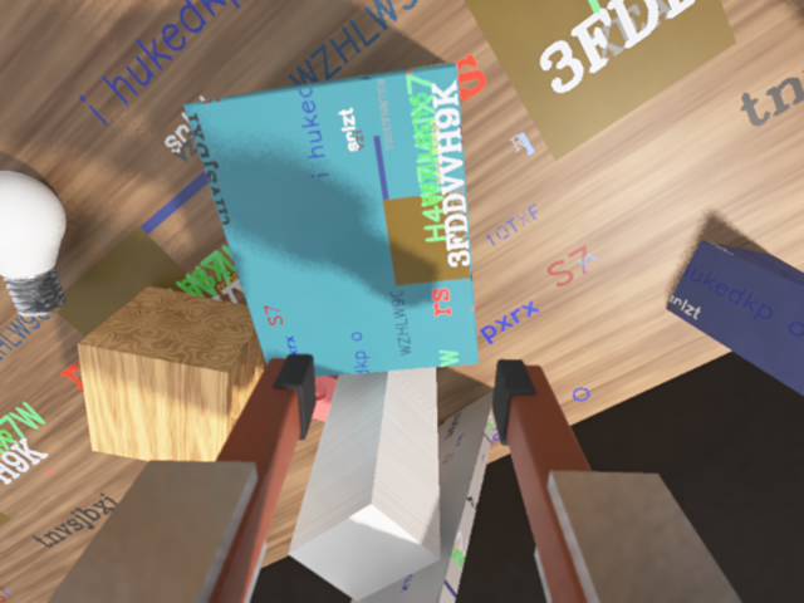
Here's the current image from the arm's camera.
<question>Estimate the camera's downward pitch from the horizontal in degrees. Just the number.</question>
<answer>63</answer>
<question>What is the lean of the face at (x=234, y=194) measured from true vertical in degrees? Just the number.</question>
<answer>90</answer>
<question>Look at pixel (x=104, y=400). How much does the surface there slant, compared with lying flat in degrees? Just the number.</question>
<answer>0</answer>
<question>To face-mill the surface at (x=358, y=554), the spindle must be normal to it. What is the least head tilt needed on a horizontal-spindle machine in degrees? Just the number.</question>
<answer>90</answer>
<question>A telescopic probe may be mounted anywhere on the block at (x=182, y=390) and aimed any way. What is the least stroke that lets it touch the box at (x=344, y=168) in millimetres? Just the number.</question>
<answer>33</answer>
